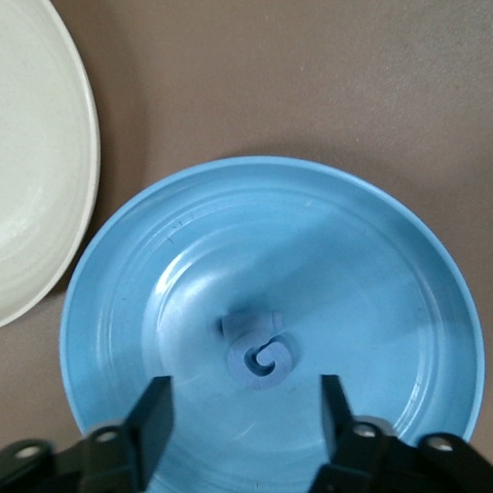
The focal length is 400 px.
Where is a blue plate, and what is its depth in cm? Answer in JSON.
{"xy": [293, 238], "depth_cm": 19.4}
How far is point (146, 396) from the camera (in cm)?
13.7
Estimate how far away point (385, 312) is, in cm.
19.5
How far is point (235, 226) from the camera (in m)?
0.195
